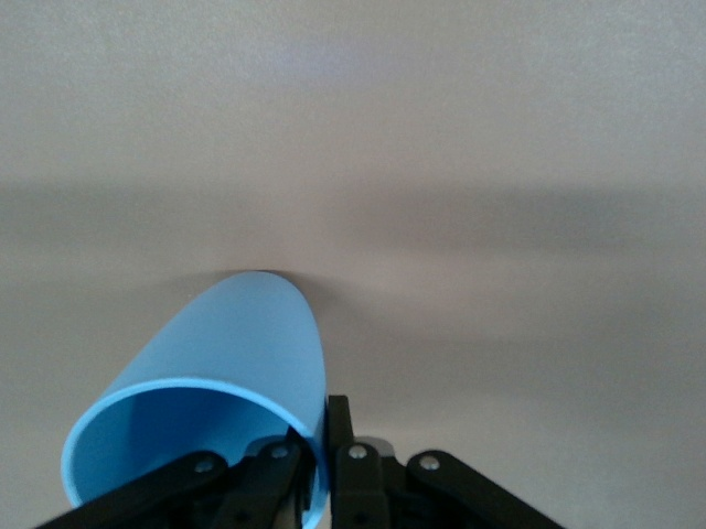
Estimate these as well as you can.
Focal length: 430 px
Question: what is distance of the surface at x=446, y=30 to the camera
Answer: 180 millimeters

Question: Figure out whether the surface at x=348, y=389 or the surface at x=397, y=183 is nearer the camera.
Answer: the surface at x=397, y=183

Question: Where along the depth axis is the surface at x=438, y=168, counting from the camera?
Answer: 199 millimeters

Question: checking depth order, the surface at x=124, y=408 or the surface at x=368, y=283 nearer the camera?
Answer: the surface at x=124, y=408

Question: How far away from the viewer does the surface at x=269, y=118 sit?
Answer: 193 millimeters

